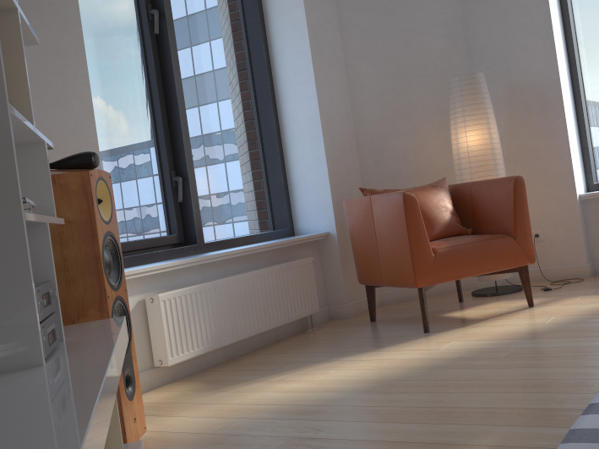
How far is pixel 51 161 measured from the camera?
10.6ft

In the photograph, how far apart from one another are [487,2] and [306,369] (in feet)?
10.9

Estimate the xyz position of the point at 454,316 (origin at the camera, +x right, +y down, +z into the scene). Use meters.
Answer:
(0.94, 0.56, 4.53)

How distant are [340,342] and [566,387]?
173 centimetres

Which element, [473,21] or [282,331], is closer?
[282,331]

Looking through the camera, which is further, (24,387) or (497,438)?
(497,438)

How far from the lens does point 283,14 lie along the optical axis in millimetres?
5158

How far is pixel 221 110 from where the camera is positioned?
16.3 ft

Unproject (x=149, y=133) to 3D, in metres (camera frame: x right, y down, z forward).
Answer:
(-0.87, -0.53, 4.38)

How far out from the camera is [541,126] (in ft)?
17.6

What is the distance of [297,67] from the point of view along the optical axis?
16.8 ft

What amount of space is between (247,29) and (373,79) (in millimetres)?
988

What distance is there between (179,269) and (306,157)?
1.50m

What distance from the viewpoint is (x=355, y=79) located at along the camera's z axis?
545 centimetres

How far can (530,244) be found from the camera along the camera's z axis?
4.40m

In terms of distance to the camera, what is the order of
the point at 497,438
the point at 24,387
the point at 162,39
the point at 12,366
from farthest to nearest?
the point at 162,39, the point at 497,438, the point at 12,366, the point at 24,387

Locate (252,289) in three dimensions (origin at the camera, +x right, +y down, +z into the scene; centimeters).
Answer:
(-27, 37, 433)

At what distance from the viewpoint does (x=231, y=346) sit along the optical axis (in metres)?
4.27

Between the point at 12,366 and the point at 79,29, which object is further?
the point at 79,29

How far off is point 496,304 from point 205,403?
86.9 inches

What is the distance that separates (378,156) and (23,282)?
3985 mm

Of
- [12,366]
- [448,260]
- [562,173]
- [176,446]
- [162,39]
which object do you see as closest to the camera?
[12,366]

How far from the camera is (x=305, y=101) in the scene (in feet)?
16.8
